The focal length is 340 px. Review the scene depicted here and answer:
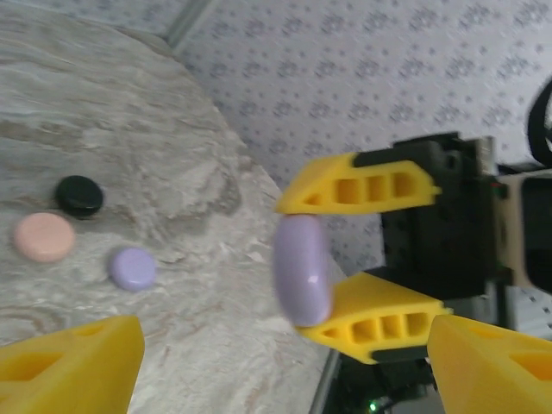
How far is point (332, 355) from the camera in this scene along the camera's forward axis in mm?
559

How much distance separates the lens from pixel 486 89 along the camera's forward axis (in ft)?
2.08

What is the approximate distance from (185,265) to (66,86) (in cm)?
29.7

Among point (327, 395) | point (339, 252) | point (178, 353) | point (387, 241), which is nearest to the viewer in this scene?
point (387, 241)

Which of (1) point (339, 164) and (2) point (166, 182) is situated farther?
(2) point (166, 182)

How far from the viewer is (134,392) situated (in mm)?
312

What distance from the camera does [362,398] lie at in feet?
1.68

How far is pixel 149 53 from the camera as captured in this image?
67.7 centimetres

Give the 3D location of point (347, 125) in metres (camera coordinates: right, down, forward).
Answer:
(0.146, -0.179, 0.740)

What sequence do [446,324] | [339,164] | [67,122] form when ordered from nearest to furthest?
1. [446,324]
2. [339,164]
3. [67,122]

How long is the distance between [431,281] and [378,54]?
24.73 inches

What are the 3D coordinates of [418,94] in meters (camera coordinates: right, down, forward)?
(0.278, -0.227, 0.675)

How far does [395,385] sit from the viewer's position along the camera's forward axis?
46.8 cm

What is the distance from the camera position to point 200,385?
36.3 cm

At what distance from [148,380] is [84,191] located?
0.689ft

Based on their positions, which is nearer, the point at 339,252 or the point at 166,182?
the point at 166,182

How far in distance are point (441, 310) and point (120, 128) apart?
1.606 feet

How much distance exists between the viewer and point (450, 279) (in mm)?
166

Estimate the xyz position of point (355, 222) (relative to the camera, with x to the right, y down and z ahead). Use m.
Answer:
(0.178, 0.036, 0.799)

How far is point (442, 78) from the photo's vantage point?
0.65 m

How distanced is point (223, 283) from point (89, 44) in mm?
450

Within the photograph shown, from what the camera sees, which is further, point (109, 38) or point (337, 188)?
point (109, 38)

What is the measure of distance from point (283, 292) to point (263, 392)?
0.35 m
